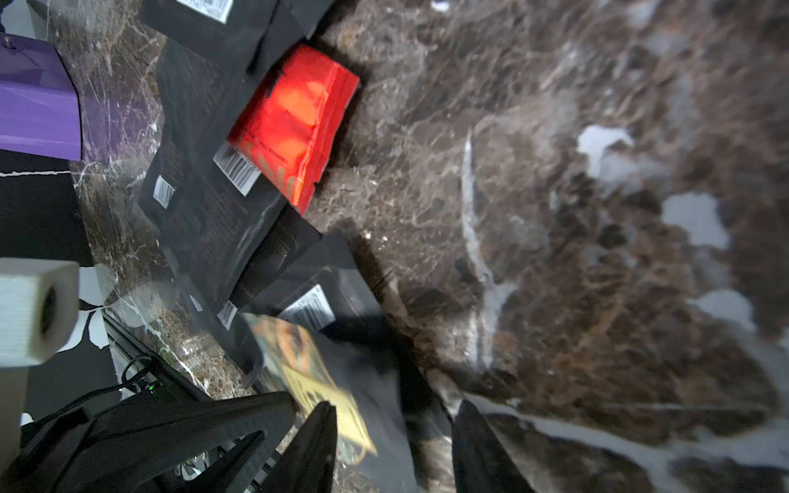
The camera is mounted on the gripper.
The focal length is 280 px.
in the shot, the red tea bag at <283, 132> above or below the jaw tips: Above.
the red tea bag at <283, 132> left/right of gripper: Left.
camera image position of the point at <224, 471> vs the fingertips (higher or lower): Lower.
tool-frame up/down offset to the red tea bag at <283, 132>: 7.9 cm up.
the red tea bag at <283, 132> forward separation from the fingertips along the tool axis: 5.5 cm.
